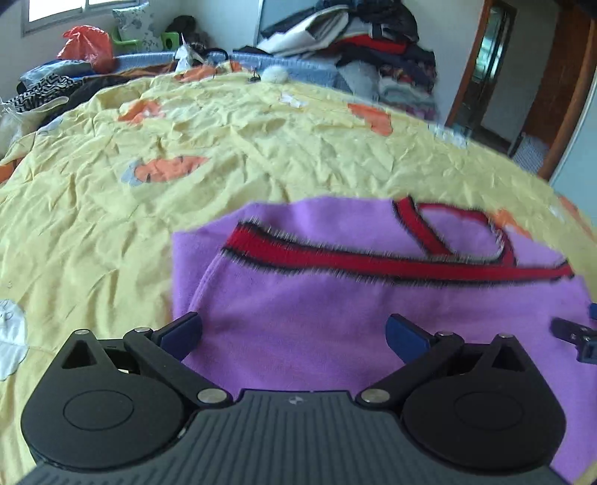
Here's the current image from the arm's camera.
Q: Can you tell how far the spot at (307, 201) is from the camera? Reply in plain English.
A: The camera is 24.3cm from the spot at (307, 201).
Q: Measure how much further back the spot at (217, 16) is relative to the spot at (374, 73). Reply in plain English.
A: The spot at (217, 16) is farther by 31.5cm.
Q: Say how far the spot at (113, 241) is from the spot at (374, 73). Reply in plain English.
A: roughly 189.5cm
Q: Let me know whether the spot at (100, 233) is farther from the camera than 9cm. True or false?
A: True.
Q: Measure the spot at (478, 128) to the spot at (121, 60), straight line. Reply in plain English.
A: roughly 412.9cm
